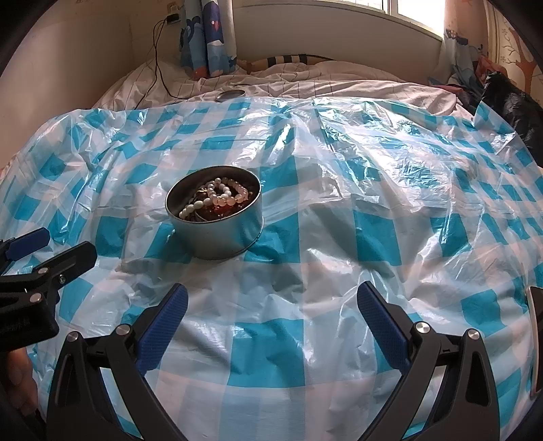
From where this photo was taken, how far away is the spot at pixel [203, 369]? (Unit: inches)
4.9

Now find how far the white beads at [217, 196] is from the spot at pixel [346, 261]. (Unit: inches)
5.3

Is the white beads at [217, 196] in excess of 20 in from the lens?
No

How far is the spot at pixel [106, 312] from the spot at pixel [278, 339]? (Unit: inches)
6.8

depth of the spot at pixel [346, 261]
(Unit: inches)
7.2

